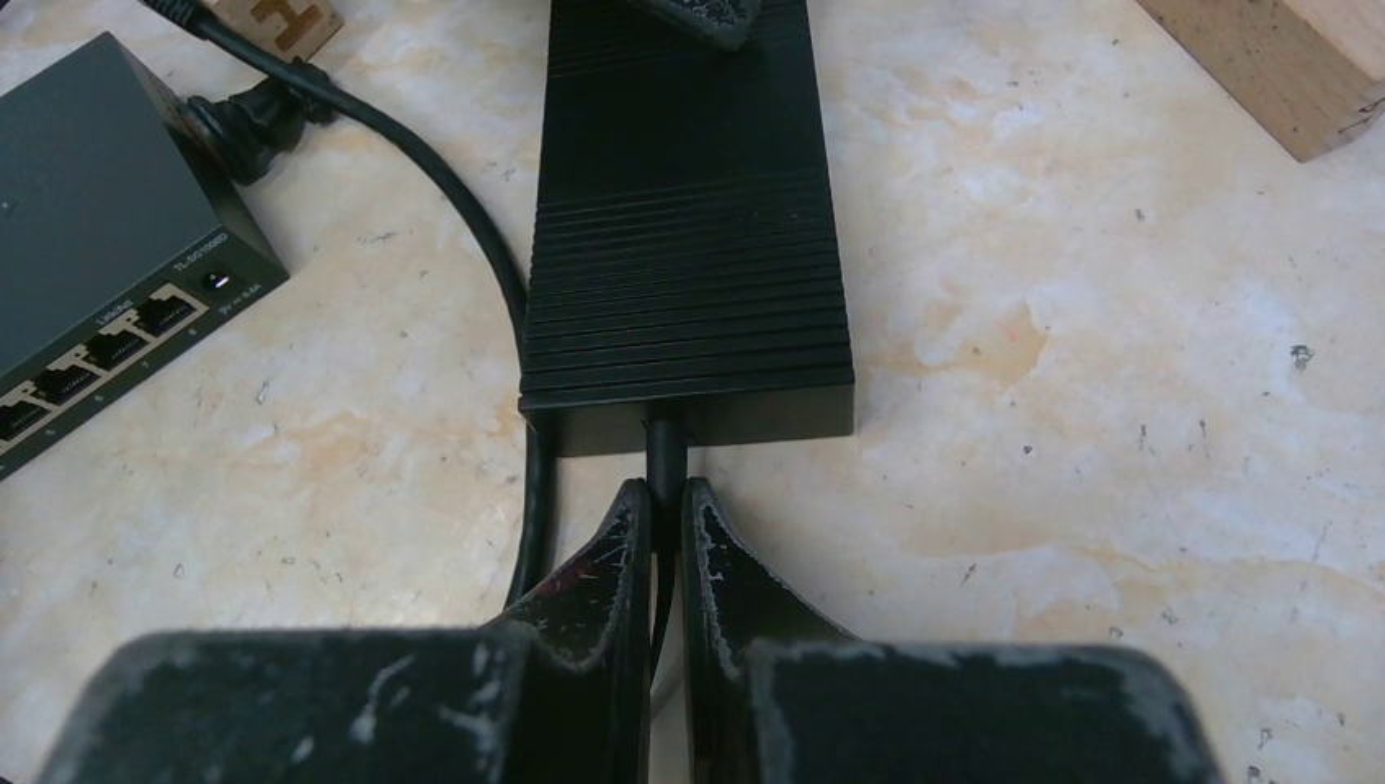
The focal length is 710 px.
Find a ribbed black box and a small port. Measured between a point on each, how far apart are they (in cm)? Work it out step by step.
Ribbed black box: pixel (685, 278), depth ~ 14.5 cm
Small port: pixel (64, 383), depth ~ 18.0 cm
Gap in the image plane ~ 16.2 cm
Depth gap = 18.0 - 14.5 = 3.5 cm
Total distance = sqrt(gap in the image plane**2 + depth gap**2) = sqrt(16.2**2 + 3.5**2) = 16.6 cm
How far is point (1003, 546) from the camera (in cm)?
14.0
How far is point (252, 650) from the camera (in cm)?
3.3
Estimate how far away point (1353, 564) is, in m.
0.129
